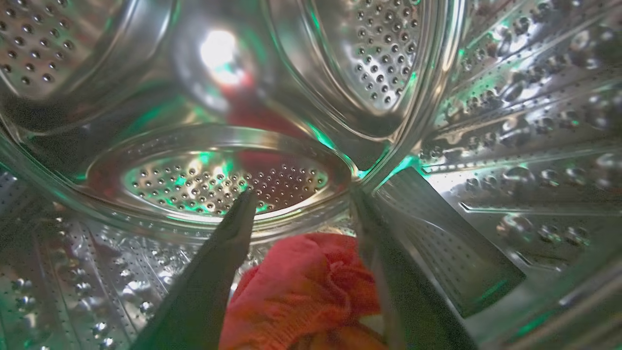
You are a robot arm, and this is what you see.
From where the picture was taken, pixel (498, 124) is about 21.2 centimetres away.
From where the picture was taken, pixel (560, 32) is about 16.3 centimetres away.
From where the picture was taken, pixel (447, 150) is about 26.2 centimetres away.
From where the picture was taken, pixel (468, 267) is about 18.7 centimetres away.
From where the picture was taken, pixel (573, 88) is about 15.7 centimetres away.
From where the picture was taken, pixel (558, 40) is about 16.4 centimetres away.
As the crow flies, pixel (569, 142) to pixel (558, 40) is 7.7 centimetres.
The distance between the camera and pixel (569, 142) comes out to 15.9 centimetres.
